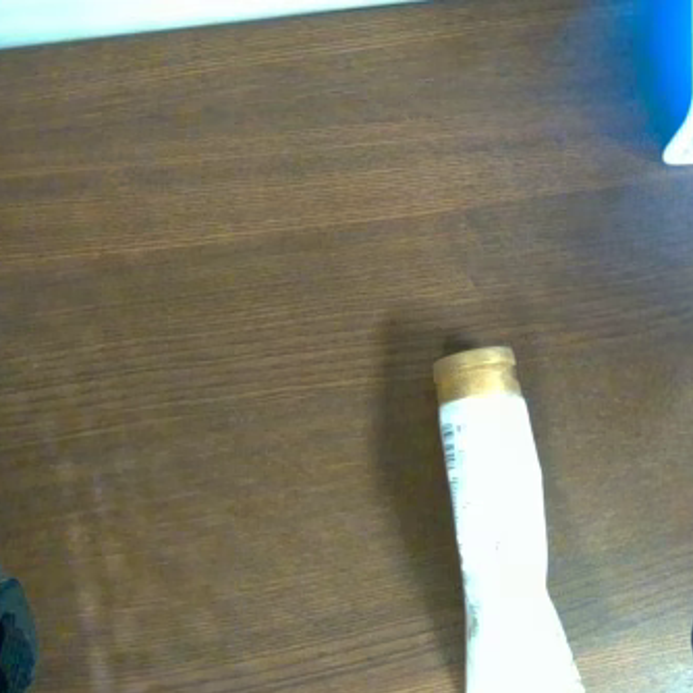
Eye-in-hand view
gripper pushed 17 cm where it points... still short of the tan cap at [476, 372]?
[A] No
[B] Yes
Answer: B
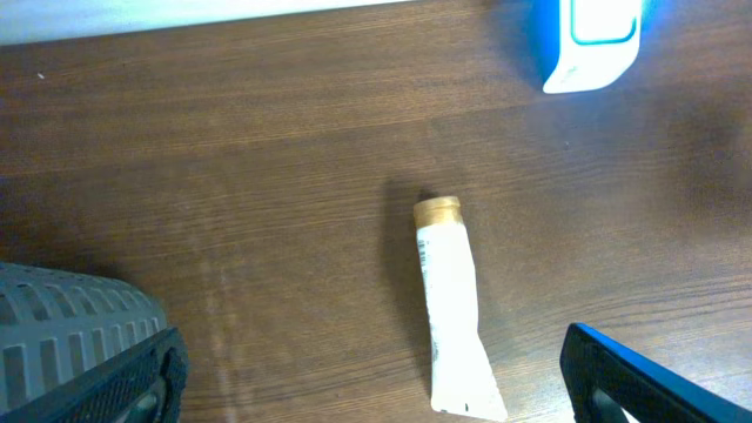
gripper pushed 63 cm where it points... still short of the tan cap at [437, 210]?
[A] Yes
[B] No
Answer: B
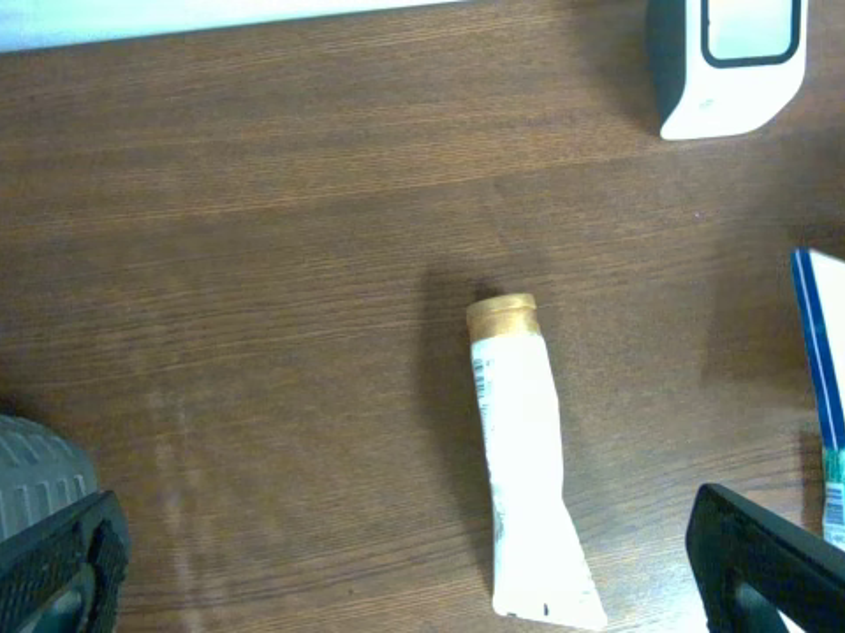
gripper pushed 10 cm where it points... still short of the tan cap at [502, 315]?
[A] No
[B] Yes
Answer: B
